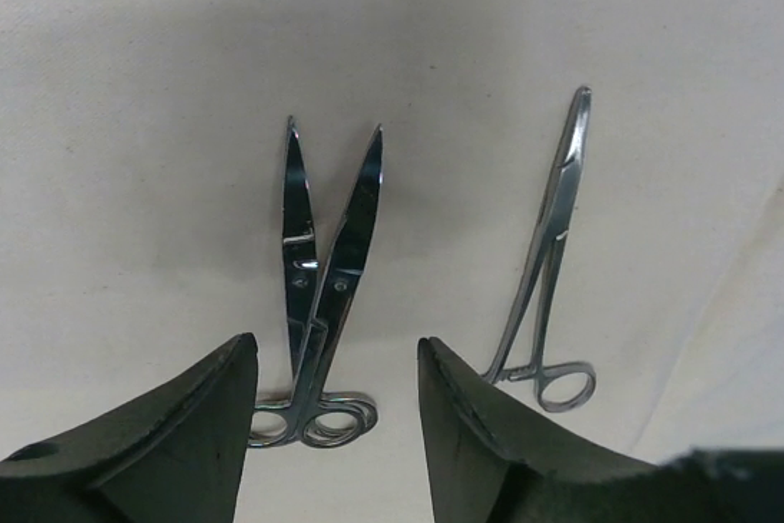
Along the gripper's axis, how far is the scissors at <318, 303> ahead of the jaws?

0.023 m

